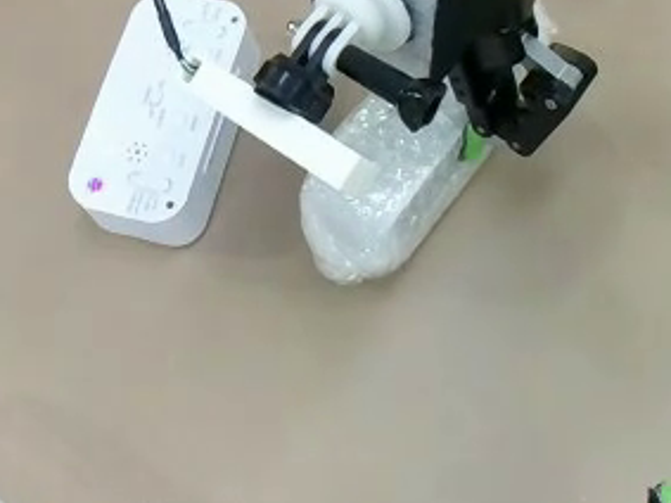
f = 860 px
Between the surface at (55, 100) and the surface at (126, 489), the object deeper in the scene is the surface at (55, 100).
The estimated depth of the surface at (150, 176) from the camera is 44.2 centimeters.
Comparing the surface at (58, 409) with the surface at (529, 34), the nearer to the camera is the surface at (529, 34).
Measured point to point, the surface at (74, 461) and the surface at (55, 100) are 22.1 centimeters apart.
